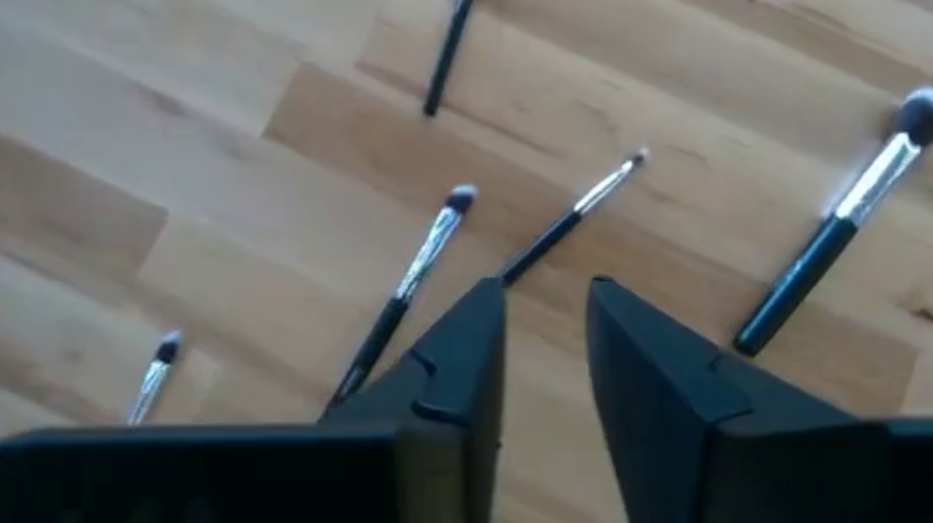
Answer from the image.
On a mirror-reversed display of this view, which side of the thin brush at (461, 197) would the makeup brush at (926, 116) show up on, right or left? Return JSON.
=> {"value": "left"}
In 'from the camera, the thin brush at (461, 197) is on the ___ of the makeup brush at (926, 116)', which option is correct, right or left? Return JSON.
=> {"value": "left"}
